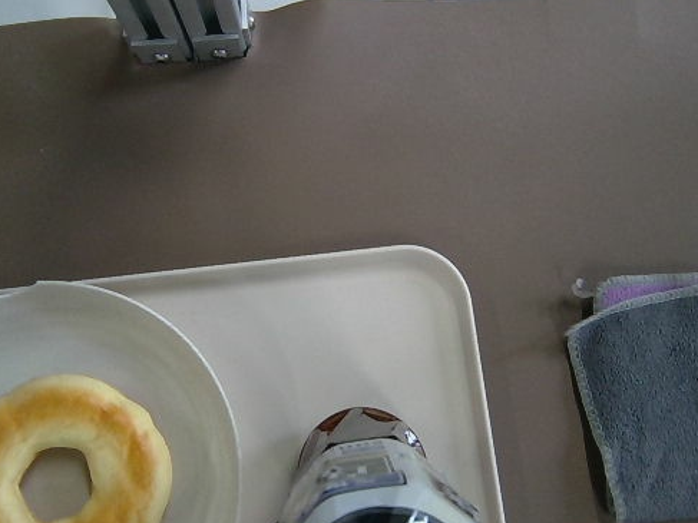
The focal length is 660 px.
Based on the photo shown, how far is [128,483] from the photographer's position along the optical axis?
12.40 inches

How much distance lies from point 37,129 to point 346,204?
183mm

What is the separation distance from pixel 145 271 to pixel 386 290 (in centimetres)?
13.3

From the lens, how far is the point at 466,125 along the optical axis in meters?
0.385

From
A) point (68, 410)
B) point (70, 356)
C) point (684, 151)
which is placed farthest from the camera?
point (684, 151)

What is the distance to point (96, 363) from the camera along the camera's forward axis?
0.347 metres

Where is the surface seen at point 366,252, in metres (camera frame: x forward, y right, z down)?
(0.363, 0.009, -0.005)

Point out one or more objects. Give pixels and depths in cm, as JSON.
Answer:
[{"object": "grey cloth", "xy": [694, 386], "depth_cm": 35.4}]

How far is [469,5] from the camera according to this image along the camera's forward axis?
399mm

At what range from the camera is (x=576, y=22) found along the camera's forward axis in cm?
39.8

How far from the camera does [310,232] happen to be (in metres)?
0.371

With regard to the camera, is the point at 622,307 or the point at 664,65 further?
the point at 664,65

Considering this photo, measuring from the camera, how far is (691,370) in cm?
35.5

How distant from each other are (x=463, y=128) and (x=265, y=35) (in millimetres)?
129

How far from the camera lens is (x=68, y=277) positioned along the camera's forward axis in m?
0.363

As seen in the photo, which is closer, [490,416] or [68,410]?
[68,410]

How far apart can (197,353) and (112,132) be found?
0.143m

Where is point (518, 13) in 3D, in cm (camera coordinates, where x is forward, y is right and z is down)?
(39.8, 10.1, -14.8)
